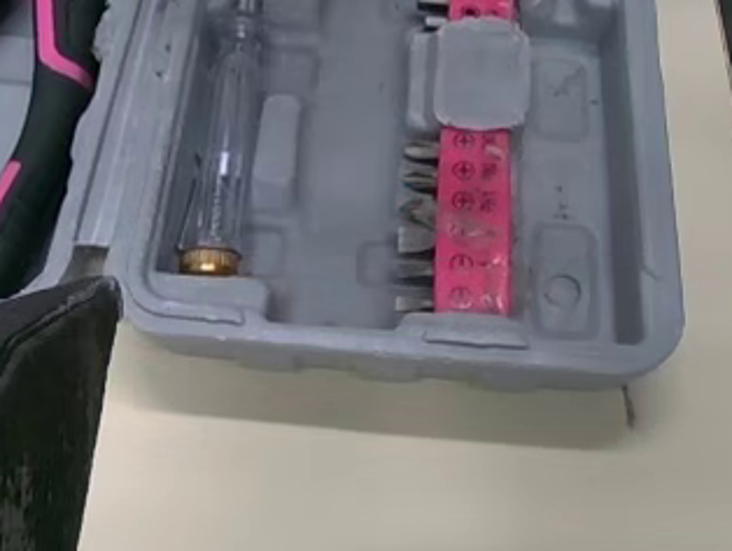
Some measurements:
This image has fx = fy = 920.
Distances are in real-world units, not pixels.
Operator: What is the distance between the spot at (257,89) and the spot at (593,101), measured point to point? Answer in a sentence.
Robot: The distance is about 82 millimeters.
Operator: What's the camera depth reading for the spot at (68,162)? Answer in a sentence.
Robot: I'd estimate 202 millimeters.
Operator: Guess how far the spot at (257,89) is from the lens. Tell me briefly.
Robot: 216 millimeters or so.
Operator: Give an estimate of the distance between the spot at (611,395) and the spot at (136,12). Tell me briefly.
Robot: 139 millimeters
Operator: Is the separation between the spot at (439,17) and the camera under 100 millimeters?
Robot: no
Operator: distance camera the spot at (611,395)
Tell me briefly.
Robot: Maybe 197 millimeters.
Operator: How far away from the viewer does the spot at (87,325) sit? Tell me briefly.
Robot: 93 millimeters, roughly.
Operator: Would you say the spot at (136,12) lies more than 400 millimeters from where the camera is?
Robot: no
